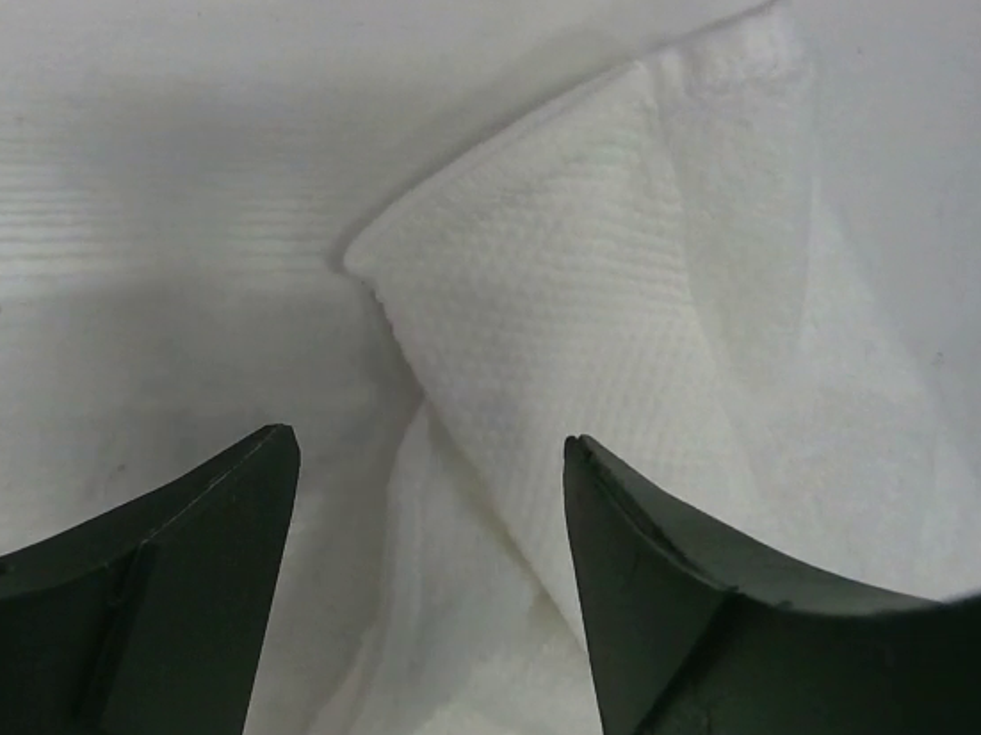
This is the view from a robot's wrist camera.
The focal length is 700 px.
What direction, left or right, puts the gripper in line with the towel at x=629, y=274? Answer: right
